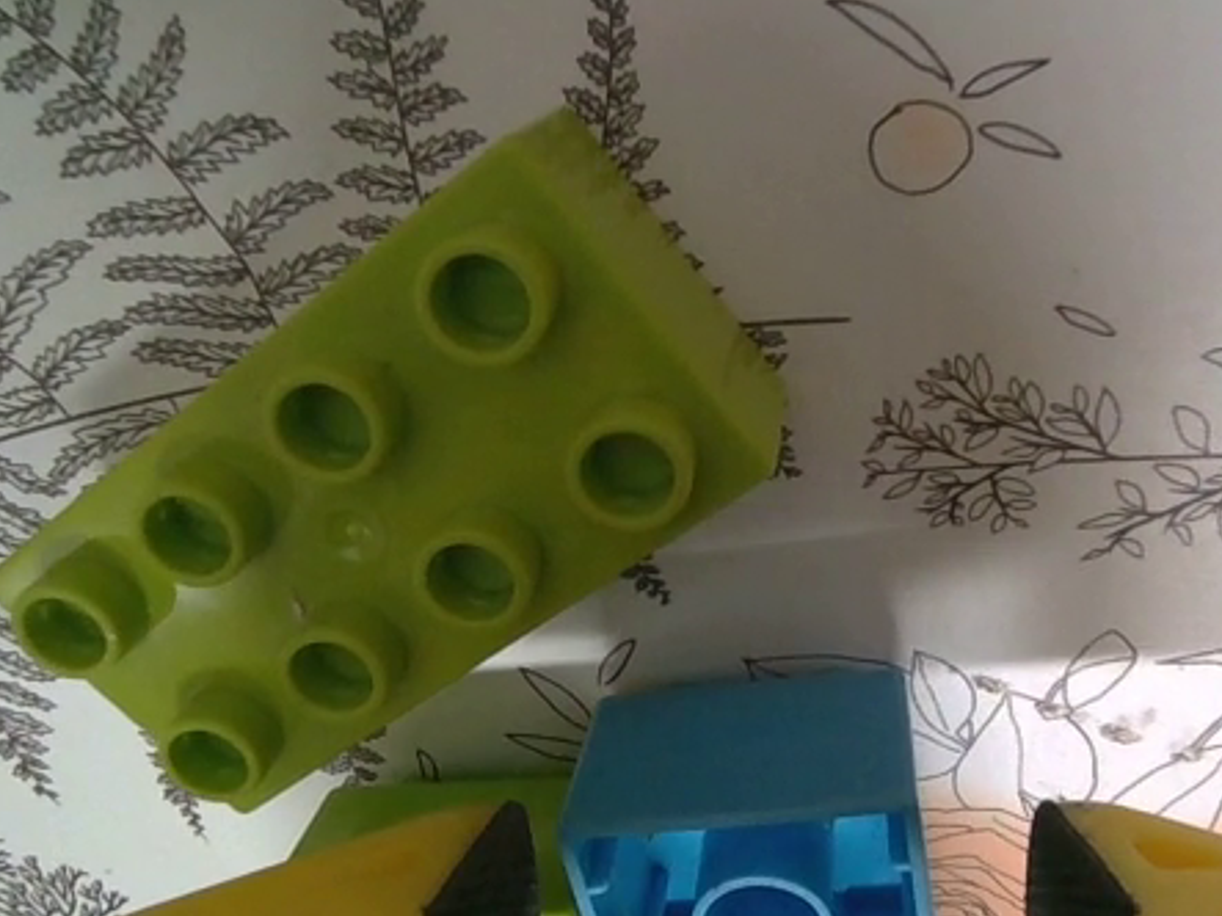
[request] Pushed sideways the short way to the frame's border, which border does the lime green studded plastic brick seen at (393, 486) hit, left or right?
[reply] left
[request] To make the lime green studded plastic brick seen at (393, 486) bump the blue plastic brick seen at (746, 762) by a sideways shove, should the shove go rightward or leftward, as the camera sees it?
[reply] rightward
